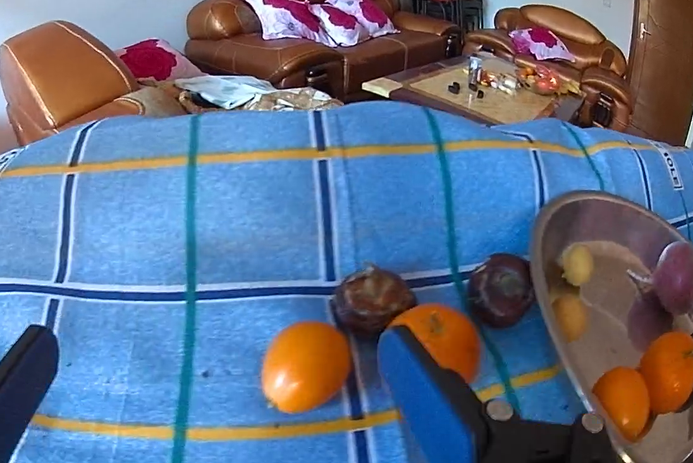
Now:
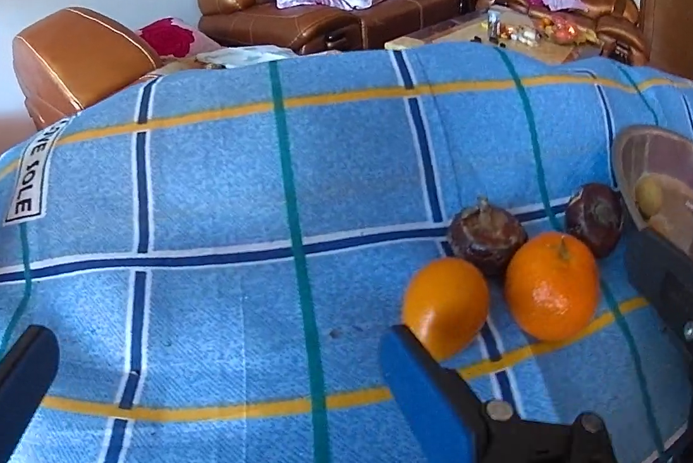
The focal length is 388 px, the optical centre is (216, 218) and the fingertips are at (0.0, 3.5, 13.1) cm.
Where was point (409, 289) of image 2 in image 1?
[271, 346]
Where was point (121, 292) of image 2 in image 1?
[36, 314]
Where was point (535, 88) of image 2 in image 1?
[459, 154]
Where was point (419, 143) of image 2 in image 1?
[322, 204]
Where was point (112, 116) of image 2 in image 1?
[50, 156]
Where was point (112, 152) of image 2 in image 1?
[45, 189]
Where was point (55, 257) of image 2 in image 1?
out of view
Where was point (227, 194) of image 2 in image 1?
[136, 239]
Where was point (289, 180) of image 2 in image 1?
[191, 231]
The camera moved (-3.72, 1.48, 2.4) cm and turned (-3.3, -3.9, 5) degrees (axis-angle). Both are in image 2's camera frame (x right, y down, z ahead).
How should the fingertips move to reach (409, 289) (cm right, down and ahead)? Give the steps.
In image 1: (271, 346)
Lens distortion: too large to triangulate
Estimated depth: about 13.6 cm
Right of the camera: about 7.5 cm
Down from the camera: about 2.8 cm
From the fingertips = (right, down, depth) - fingertips = (7.5, 2.8, 13.6) - (0.0, 3.5, 13.1) = (7.5, -0.7, 0.5) cm
Between the fingers? no
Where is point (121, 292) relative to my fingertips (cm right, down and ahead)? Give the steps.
In image 1: (36, 314)
Lens distortion: too large to triangulate
Estimated depth: about 18.4 cm
Right of the camera: about -4.7 cm
Down from the camera: about 3.6 cm
From the fingertips = (right, down, depth) - fingertips = (-4.7, 3.6, 18.4) - (0.0, 3.5, 13.1) = (-4.7, 0.1, 5.3) cm
Between the fingers? no
